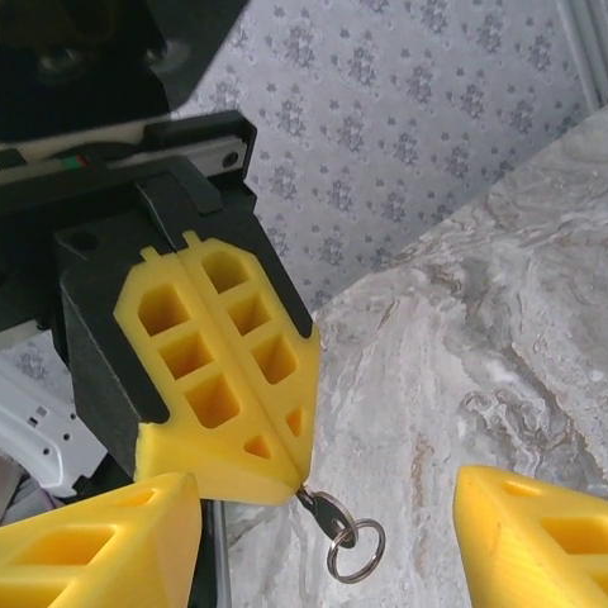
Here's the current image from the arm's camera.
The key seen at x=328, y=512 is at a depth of 0.116 metres.
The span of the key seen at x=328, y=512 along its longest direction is 0.015 metres.
